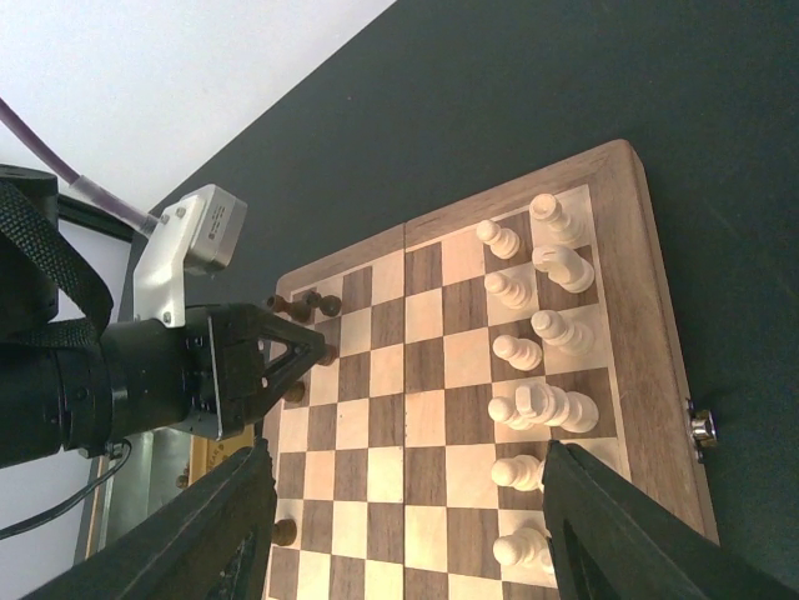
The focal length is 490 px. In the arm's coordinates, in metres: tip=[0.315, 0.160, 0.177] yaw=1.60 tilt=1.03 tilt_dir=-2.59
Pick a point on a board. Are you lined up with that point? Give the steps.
Board: at (387, 450)
Going straight down, the gripper lands at: (648, 486)
Gap right in the picture ≈ -0.133 m
Gap up in the picture ≈ 0.022 m
Picture right, in the arm's axes = (cos(yaw), sin(yaw)) = (cos(1.60), sin(1.60)) = (-0.029, 1.000)
Picture up, in the arm's axes = (-sin(yaw), cos(yaw)) = (-1.000, -0.029)
Move = gap right × picture right + gap up × picture up = -0.133 × (-0.029, 1.000) + 0.022 × (-1.000, -0.029) = (-0.018, -0.134) m
Goal = tip + move = (0.315, 0.160) + (-0.018, -0.134) = (0.297, 0.026) m
Length of the move = √((-0.018)² + (-0.134)²) = 0.135 m
Lined up (within 0.02 m)? 0.135 ≥ 0.02, so no
